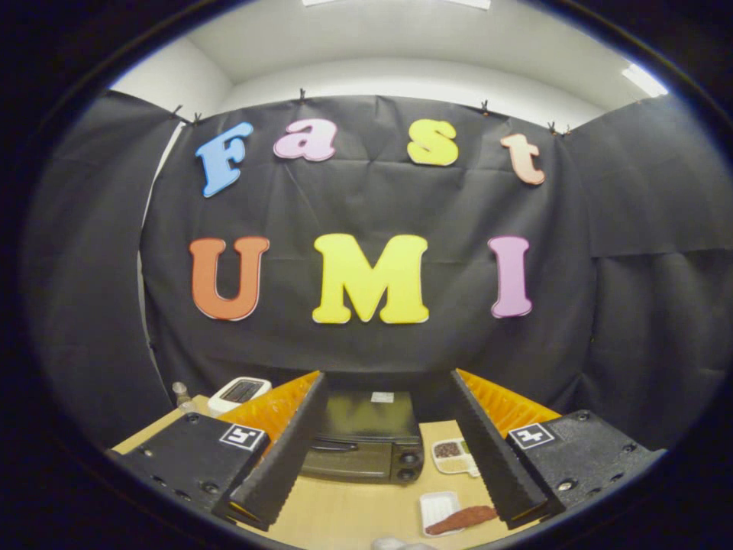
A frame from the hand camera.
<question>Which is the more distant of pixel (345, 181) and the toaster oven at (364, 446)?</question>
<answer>pixel (345, 181)</answer>
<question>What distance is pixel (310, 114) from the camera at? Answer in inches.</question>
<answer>~30.1in</answer>
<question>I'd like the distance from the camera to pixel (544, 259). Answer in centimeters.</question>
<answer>~69.8cm</answer>
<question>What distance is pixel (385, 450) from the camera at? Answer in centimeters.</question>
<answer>~30.6cm</answer>
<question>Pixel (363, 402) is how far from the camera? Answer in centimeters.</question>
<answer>~48.5cm</answer>
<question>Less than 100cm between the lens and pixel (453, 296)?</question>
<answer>yes</answer>
